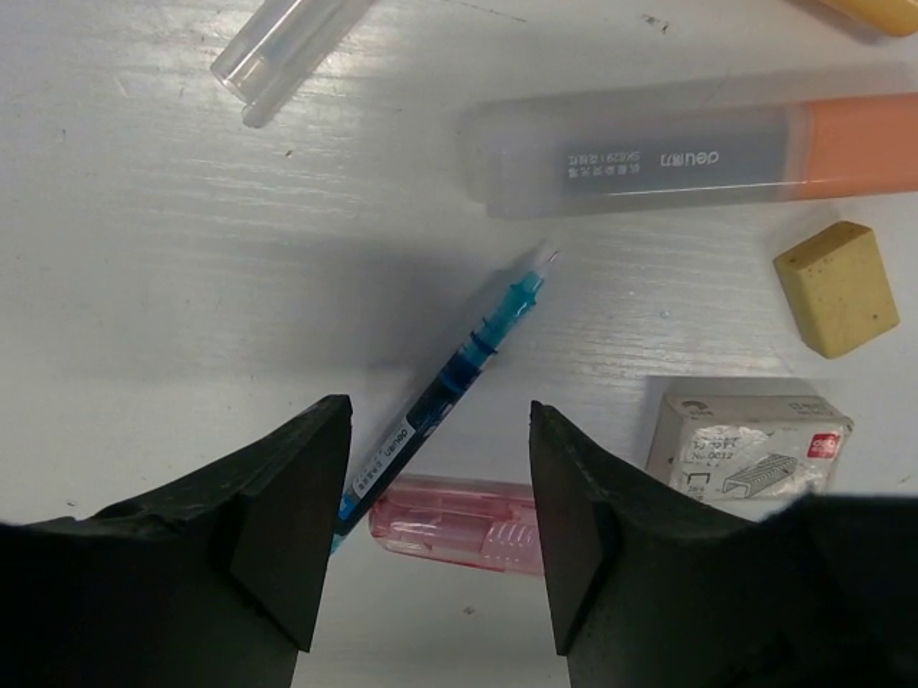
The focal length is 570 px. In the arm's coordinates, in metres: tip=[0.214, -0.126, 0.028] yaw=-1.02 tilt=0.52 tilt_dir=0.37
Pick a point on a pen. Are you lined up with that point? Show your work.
Pen: pixel (409, 433)
Going straight down, the gripper lands at: (433, 388)
Gap right in the image ≈ -0.007 m
Gap up in the image ≈ -0.015 m
Image right, in the arm's axes = (cos(yaw), sin(yaw)) = (cos(-1.02), sin(-1.02)) = (0.523, -0.852)
Image up, in the arm's axes = (-sin(yaw), cos(yaw)) = (0.852, 0.523)
Move = gap right × image right + gap up × image up = -0.007 × (0.523, -0.852) + (-0.015) × (0.852, 0.523) = (-0.016, -0.002) m
Target = tip + move = (0.214, -0.126) + (-0.016, -0.002) = (0.198, -0.128) m
Distance to move = √((-0.016)² + (-0.002)²) = 0.016 m
Lined up (within 0.02 m)? 0.016 < 0.02, so yes
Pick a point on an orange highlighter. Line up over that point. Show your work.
Orange highlighter: pixel (568, 161)
Going straight down, the gripper lands at: (433, 388)
Gap right in the image ≈ 0.035 m
Gap up in the image ≈ 0.063 m
Image right, in the arm's axes = (cos(yaw), sin(yaw)) = (cos(-1.02), sin(-1.02)) = (0.523, -0.852)
Image up, in the arm's axes = (-sin(yaw), cos(yaw)) = (0.852, 0.523)
Move = gap right × image right + gap up × image up = 0.035 × (0.523, -0.852) + 0.063 × (0.852, 0.523) = (0.072, 0.003) m
Target = tip + move = (0.214, -0.126) + (0.072, 0.003) = (0.286, -0.123) m
Distance to move = √(0.072² + 0.003²) = 0.072 m
Lined up already (within 0.02 m)? 0.072 ≥ 0.02, so no
